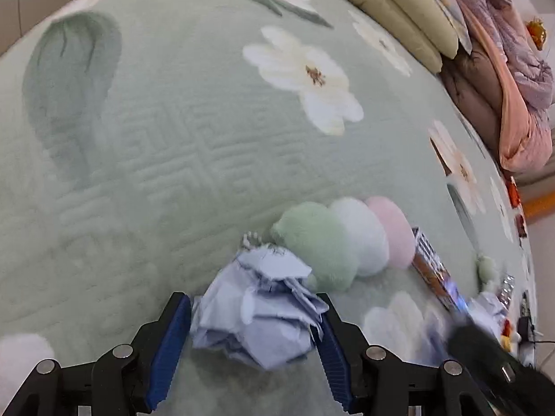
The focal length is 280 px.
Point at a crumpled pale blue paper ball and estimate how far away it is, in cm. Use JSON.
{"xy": [260, 324], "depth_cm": 9.1}
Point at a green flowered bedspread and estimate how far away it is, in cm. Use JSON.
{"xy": [161, 132], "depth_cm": 13.6}
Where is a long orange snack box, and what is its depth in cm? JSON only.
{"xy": [434, 270], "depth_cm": 18.3}
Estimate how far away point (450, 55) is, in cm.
51.0
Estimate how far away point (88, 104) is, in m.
0.121
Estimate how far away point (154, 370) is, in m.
0.069
